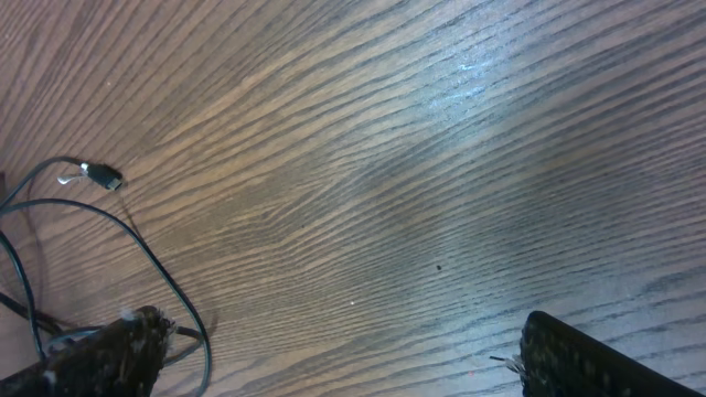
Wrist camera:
The left-right offset of the small connector with respect to the end effector is 181 millimeters left.
In the pointing direction, the distance still to close between the jaws and the small connector is 171 millimeters.
